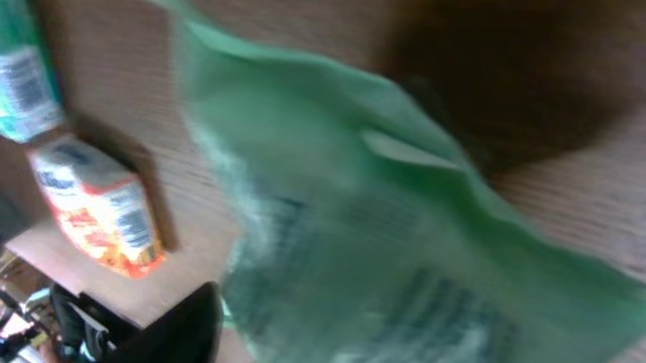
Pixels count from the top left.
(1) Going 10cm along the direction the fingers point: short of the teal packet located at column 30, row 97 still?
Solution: No
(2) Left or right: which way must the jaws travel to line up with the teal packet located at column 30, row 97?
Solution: Relative to the gripper, the teal packet located at column 30, row 97 is on the left.
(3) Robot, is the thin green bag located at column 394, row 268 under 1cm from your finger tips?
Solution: No
